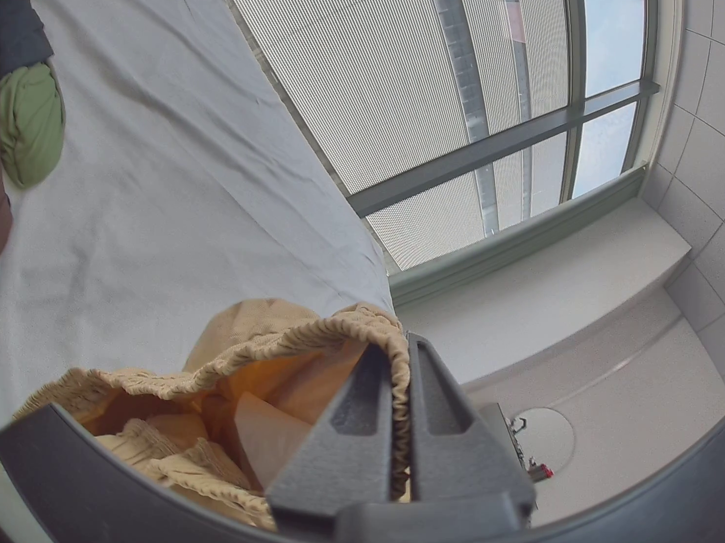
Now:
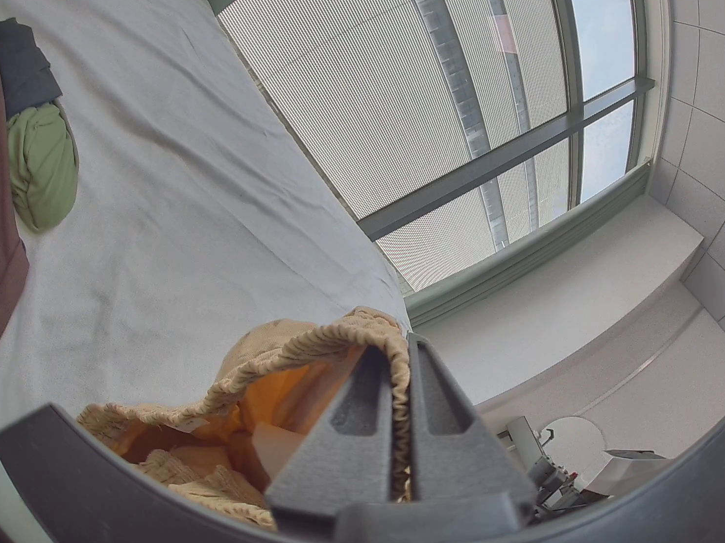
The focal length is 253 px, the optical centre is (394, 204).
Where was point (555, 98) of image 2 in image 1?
[558, 91]
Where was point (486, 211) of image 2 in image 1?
[479, 198]
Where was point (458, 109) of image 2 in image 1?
[460, 93]
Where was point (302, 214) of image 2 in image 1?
[290, 185]
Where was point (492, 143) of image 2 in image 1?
[491, 130]
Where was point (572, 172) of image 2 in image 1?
[567, 167]
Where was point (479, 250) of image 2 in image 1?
[468, 235]
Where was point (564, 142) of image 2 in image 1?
[562, 135]
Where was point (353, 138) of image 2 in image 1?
[350, 112]
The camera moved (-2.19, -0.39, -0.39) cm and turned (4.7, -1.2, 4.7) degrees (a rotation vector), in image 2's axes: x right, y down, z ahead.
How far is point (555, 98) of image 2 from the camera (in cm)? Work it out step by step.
Same point in image 1: (558, 91)
Lens distortion: too large to triangulate
Estimated depth ~ 142.1 cm
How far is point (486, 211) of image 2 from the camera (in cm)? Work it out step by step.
Same point in image 1: (479, 198)
Lens distortion: small
Corrected for the turn = (479, 198) rotated by (-4.7, 1.2, -4.7) degrees = (485, 212)
Shift in x = 485 - 486 = -1 px, too small to triangulate
Estimated depth ~ 162.3 cm
